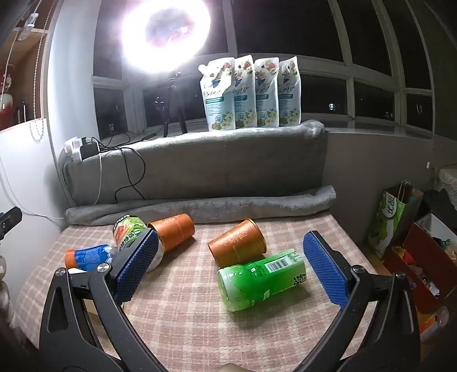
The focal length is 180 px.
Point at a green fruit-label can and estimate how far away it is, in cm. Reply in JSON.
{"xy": [127, 227], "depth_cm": 26.8}
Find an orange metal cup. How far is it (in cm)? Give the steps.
Position in the image: (243, 242)
Edge pixels: (213, 257), (261, 233)
Span in pixels = sqrt((261 - 213)^2 + (257 - 233)^2) = 54 px
Actual span ≈ 8.3 cm
Distance from the camera = focal length * actual span / span in pixels = 180 * 8.3 / 54 = 27.7 cm
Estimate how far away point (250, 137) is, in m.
0.375
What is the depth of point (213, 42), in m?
0.854
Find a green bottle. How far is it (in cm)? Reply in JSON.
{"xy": [248, 284], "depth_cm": 18.1}
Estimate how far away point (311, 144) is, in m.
0.375
